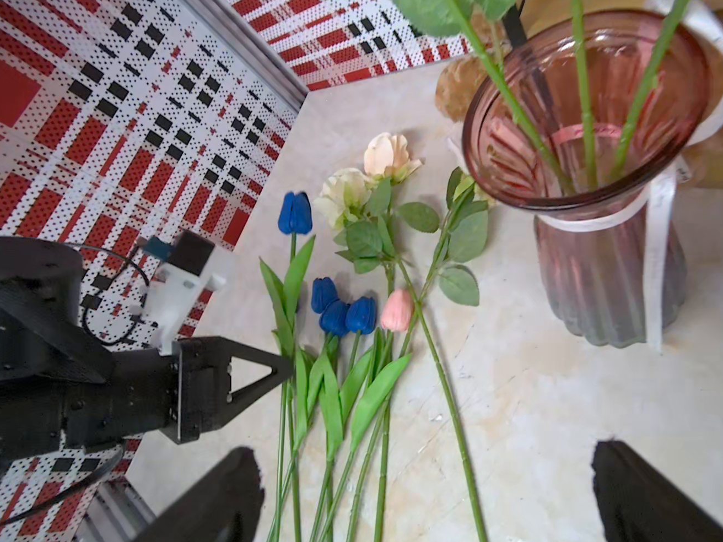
What's the distance to the ribbed vase at pixel (607, 223) from the camera position? It's 162 mm away.
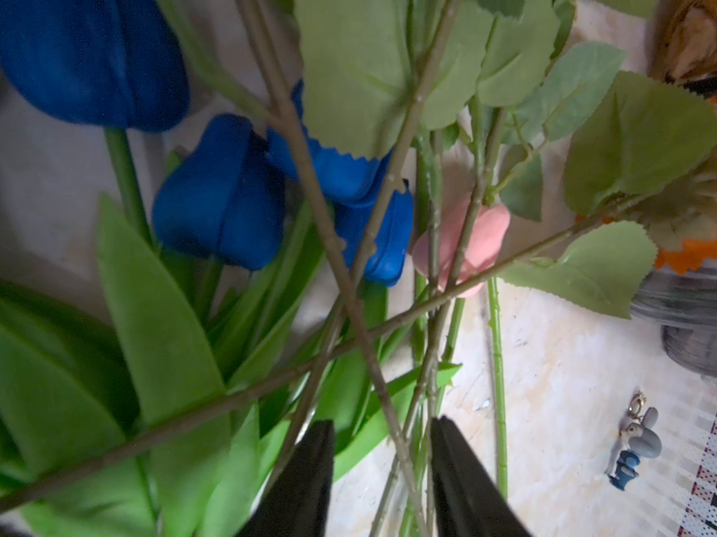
What's the distance to the pink tulip at pixel (484, 235) from the camera position? It's 123 mm away.
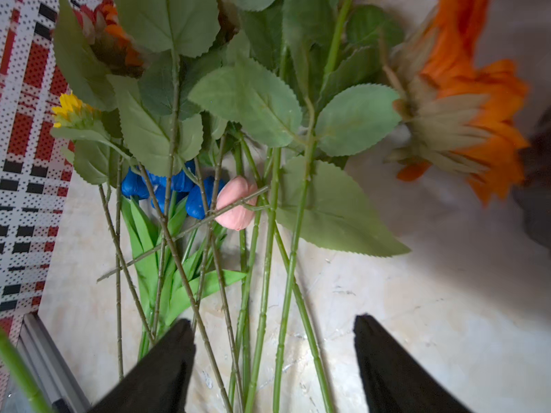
What's the distance to the point at (343, 392) from the camera position? It's 168 mm away.
